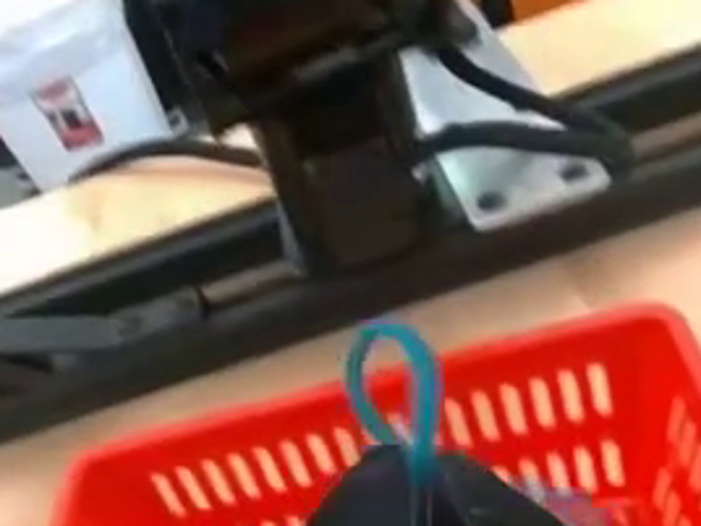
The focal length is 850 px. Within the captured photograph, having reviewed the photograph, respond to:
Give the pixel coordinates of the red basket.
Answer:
[286,448]

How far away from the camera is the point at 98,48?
1.88m

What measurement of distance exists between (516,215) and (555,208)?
0.01 metres

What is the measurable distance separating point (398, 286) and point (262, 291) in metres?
0.05

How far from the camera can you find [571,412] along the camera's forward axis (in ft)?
0.68

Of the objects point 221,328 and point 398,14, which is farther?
point 221,328

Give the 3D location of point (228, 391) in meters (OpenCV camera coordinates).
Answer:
(-0.043, 0.046, 0.299)

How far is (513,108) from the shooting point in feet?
1.04

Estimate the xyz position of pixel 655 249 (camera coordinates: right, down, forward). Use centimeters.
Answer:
(10.4, -0.4, 29.1)

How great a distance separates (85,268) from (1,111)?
173.4 centimetres

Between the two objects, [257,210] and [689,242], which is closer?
[689,242]

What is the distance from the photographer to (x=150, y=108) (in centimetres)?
205.3

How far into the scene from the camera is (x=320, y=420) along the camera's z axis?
0.20 meters

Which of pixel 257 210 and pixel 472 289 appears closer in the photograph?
pixel 472 289

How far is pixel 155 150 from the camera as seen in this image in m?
0.45

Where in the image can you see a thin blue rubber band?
[393,378]

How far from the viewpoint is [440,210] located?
0.986 feet

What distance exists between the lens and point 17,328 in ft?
0.98

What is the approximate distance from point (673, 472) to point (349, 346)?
0.13m
